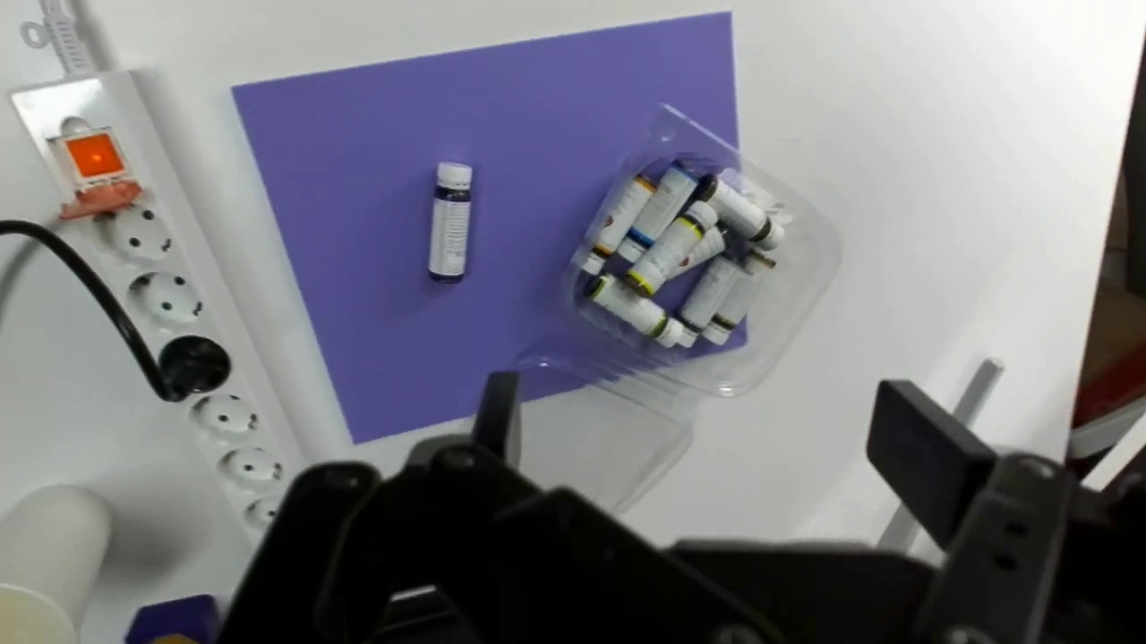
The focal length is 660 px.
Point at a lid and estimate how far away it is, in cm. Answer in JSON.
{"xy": [455, 173], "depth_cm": 42.4}
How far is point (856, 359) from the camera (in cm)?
59.7
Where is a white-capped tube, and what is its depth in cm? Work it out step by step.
Position in the image: (606, 292)
Edge pixels: (590, 279), (679, 338)
Span in pixels = √((679 - 590)² + (338 - 279)²) = 107 px
Actual span ≈ 8.2 cm
Depth = focal length · actual span / span in pixels = 660 · 8.2 / 107 = 50.6 cm
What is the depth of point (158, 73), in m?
0.379
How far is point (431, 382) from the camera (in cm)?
49.4
